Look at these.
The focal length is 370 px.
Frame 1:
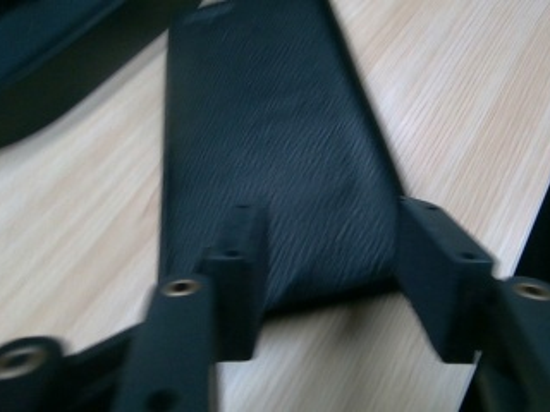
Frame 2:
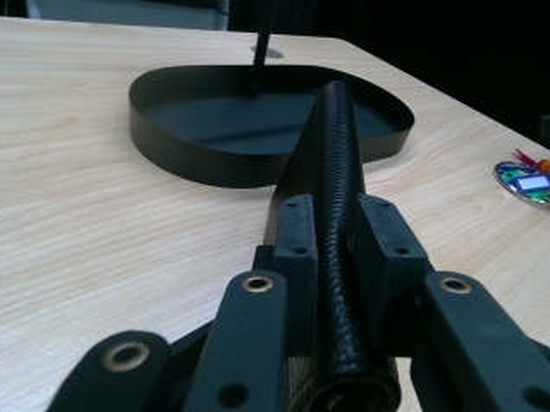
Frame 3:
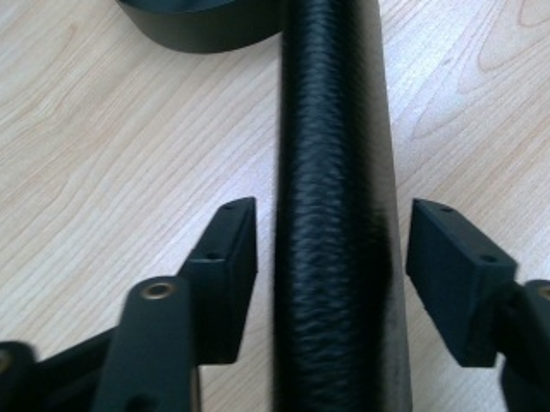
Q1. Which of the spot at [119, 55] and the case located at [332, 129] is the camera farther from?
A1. Farther: the spot at [119, 55]

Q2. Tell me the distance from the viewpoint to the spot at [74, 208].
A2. 20.9 cm, roughly.

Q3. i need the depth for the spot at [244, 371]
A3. I'd say 15.9 cm.

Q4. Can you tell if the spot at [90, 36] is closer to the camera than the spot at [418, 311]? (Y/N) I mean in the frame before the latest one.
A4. N.

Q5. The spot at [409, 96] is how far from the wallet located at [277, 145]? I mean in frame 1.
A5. Around 7.0 cm, point to point.

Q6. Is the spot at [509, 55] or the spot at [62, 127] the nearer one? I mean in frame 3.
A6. The closer one is the spot at [509, 55].

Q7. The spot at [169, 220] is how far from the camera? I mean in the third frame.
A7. Its depth is about 19.1 cm.

